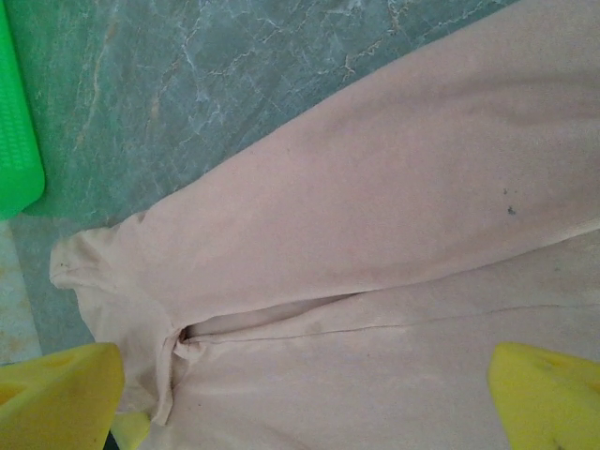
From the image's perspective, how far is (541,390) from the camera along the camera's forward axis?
7.4 cm

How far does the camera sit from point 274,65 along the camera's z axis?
224mm

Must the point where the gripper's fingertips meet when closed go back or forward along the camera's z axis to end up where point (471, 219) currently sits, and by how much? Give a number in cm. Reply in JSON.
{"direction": "forward", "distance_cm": 7.3}

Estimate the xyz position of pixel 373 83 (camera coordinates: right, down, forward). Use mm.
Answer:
(35, -69, 183)

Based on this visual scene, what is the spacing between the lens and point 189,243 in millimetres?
307

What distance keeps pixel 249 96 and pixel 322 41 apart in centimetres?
6.3

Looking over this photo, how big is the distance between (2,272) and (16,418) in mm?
840

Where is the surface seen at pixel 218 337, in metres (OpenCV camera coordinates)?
(-0.070, 0.095, 0.300)

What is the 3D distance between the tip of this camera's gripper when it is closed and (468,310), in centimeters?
11.1

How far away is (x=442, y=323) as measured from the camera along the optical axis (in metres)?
0.182

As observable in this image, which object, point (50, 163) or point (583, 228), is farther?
point (50, 163)

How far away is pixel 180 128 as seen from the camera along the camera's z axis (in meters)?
0.293

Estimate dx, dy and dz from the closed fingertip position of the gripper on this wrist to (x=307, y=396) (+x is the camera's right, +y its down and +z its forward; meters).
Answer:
(0.002, 0.083, 0.155)

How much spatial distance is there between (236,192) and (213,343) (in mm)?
135

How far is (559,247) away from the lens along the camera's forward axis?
0.146 metres

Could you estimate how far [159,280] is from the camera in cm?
34.8

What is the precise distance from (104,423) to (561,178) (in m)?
0.172

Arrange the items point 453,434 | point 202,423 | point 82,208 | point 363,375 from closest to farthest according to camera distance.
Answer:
point 453,434, point 363,375, point 202,423, point 82,208

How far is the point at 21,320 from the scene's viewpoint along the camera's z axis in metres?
0.710

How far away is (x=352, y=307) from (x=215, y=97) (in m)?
0.173

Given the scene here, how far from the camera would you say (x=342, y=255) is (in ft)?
0.698

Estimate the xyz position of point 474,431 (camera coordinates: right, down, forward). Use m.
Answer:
(0.084, 0.104, 0.179)

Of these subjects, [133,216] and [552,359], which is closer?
[552,359]

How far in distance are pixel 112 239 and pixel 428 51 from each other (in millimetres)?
354

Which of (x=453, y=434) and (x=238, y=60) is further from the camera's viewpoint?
(x=238, y=60)

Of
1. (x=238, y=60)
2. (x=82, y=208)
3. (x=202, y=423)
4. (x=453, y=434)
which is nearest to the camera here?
(x=453, y=434)

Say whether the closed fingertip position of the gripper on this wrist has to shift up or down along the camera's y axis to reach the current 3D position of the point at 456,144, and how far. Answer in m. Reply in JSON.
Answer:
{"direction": "up", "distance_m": 0.070}
